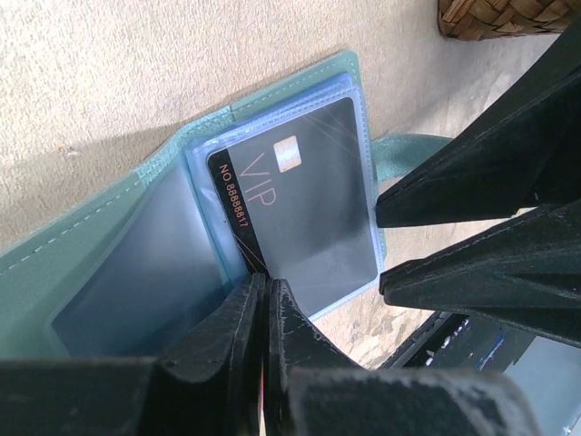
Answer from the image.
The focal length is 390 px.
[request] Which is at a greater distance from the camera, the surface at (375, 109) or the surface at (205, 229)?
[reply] surface at (375, 109)
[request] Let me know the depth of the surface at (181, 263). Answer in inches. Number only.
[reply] 5.0
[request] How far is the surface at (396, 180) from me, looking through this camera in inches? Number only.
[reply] 7.6
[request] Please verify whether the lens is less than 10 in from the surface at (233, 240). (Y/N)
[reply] Y
